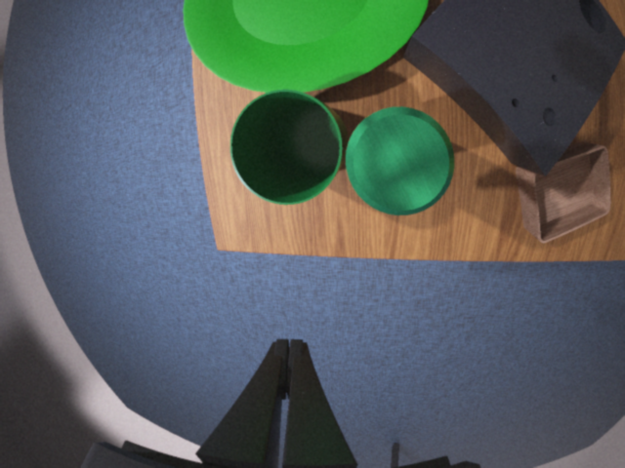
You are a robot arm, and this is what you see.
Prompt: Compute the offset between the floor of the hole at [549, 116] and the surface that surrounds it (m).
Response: 0.005 m

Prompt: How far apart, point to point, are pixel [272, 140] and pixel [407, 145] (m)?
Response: 0.165 m

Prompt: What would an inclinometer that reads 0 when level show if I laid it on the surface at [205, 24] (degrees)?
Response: 21 degrees

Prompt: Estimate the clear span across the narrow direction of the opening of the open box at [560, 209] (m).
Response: 0.073 m

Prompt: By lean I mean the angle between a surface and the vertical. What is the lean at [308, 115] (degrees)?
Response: 90 degrees

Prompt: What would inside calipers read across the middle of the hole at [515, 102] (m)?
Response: 0.007 m

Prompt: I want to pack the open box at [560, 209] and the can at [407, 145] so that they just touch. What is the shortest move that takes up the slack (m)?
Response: 0.114 m

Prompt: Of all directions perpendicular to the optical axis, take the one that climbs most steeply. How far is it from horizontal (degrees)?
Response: 27 degrees

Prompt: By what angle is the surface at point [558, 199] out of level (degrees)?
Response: 0 degrees

